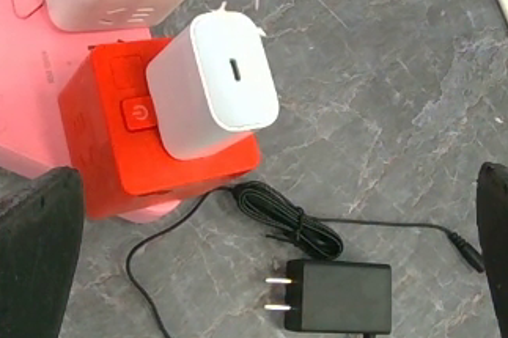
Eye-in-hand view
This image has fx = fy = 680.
How long is the plug at (337,291) please, in inches? Leave out the unit. 2
Is the breadth of the plug at (337,291) smaller than 3 inches? (yes/no) Yes.
distance from camera to the plug at (337,291), in inches? Leave out the unit. 13
